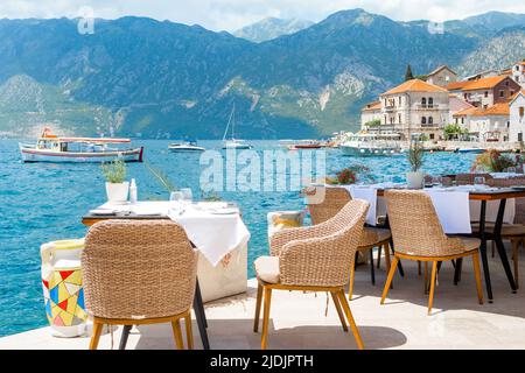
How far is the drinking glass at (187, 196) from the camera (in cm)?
314.8
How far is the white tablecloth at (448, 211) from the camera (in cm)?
355.3
